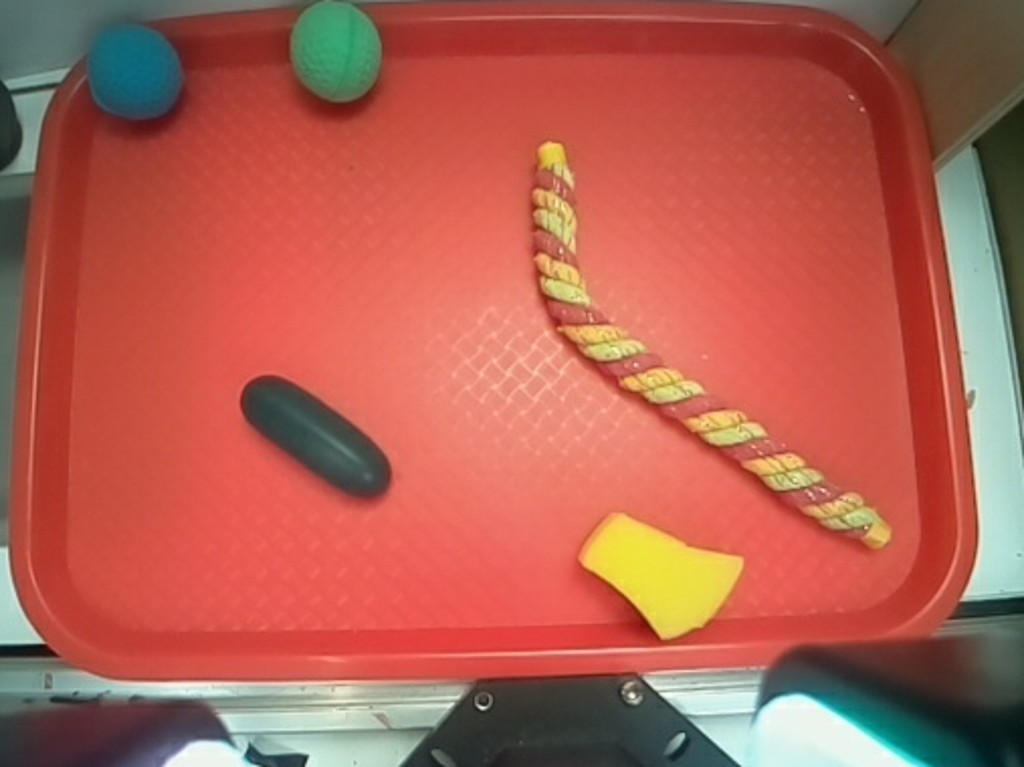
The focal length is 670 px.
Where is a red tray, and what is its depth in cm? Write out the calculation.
Pixel: (481, 638)
Edge pixels: (20, 354), (952, 325)
Size in pixels = √((952 - 20)² + (354 - 325)²) = 932 px
Physical size ≈ 41.4 cm
Depth = focal length · physical size / size in pixels = 670 · 41.4 / 932 = 29.8 cm
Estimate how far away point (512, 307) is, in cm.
29.4
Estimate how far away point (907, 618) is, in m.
0.27
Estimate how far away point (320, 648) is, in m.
0.27
